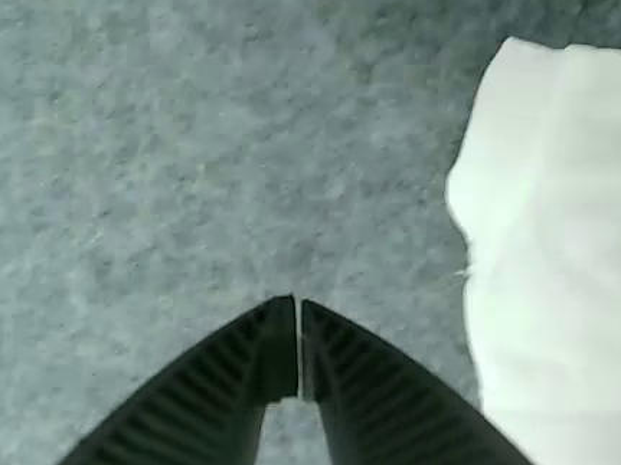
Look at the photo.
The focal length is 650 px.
Of the surface at (306, 170) and the surface at (182, 382), the one nearer the lens is the surface at (182, 382).
Taking depth into account, the surface at (278, 68) and the surface at (175, 91) are 3.5 cm apart.
The surface at (20, 69) and the surface at (248, 268) are 10.0 cm apart.
The surface at (278, 68) is at a depth of 20.9 cm.
From the lens, the surface at (20, 69) is about 21.8 cm away.
The surface at (46, 146) appears at a camera distance of 22.3 cm.
The range from the camera to the surface at (248, 268) is 22.5 cm.
